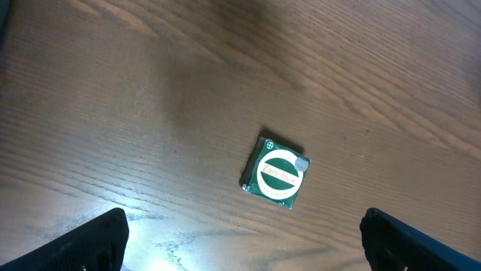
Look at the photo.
Input: Teleop here, how wide is the green square packet located at x=278, y=165 so I can set the jaws (inches)?
Output: approx. 2.6in
Input: Quick one: depth of the green square packet located at x=278, y=165 (inches)?
Output: approx. 10.6in
